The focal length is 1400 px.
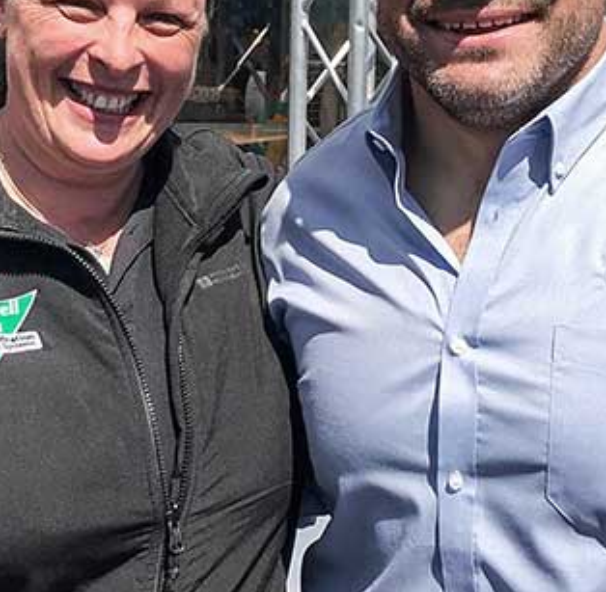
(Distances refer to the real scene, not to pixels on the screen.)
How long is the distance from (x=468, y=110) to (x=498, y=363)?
270 millimetres

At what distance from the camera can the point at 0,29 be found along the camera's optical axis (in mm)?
1556

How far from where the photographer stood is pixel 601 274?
1.43 meters

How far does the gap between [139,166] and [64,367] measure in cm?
32

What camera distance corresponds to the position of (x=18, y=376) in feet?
4.60

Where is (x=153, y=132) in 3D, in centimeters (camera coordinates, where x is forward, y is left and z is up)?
(155, 17, 18)

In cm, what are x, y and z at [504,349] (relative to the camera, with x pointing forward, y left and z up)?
(143, -21, -6)

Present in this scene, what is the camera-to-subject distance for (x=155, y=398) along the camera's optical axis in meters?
1.45

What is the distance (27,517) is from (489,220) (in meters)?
0.56

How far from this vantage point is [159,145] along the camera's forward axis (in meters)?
1.67

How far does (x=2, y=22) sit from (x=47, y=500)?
1.77ft

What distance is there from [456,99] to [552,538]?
0.47 m

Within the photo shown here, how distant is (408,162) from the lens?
162 centimetres

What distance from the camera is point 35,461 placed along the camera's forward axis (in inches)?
54.7

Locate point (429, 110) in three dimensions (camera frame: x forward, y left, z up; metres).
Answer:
(1.58, -0.14, 0.21)

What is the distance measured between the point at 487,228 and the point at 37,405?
50 centimetres

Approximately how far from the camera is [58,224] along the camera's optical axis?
61.7 inches

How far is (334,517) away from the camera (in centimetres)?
156
